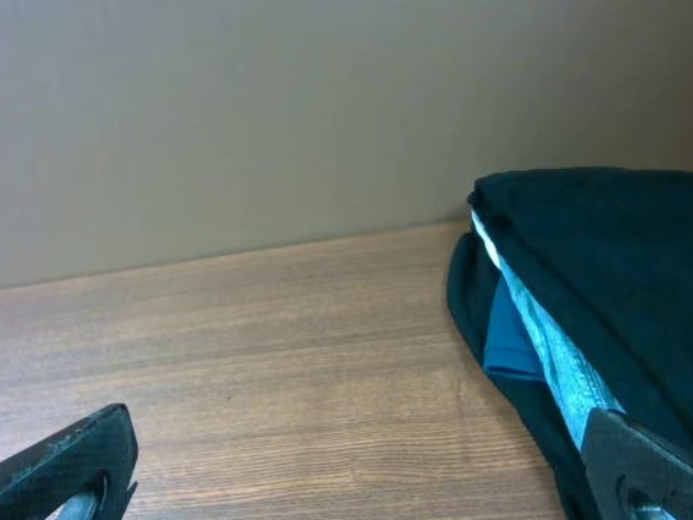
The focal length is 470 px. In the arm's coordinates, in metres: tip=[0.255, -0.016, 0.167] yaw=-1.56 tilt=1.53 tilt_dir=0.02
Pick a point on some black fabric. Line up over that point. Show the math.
Black fabric: at (673, 262)
Spot straight below the gripper: below the picture
Gap right in the picture ~ 0.209 m
Gap up in the picture ~ 0.237 m
Picture right, in the arm's axes = (cos(yaw), sin(yaw)) = (cos(-1.56), sin(-1.56)) = (0.011, -1.000)
Picture up, in the arm's axes = (-sin(yaw), cos(yaw)) = (1.000, 0.011)
Move = gap right * picture right + gap up * picture up = 0.209 * (0.011, -1.000) + 0.237 * (1.000, 0.011) = (0.239, -0.206) m
New position = tip + move = (0.255, -0.016) + (0.239, -0.206) = (0.494, -0.222) m
Distance to move = sqrt(0.239**2 + (-0.206)**2) = 0.316 m
Lined up before moving (within 0.02 m)? 0.316 >= 0.02, so no
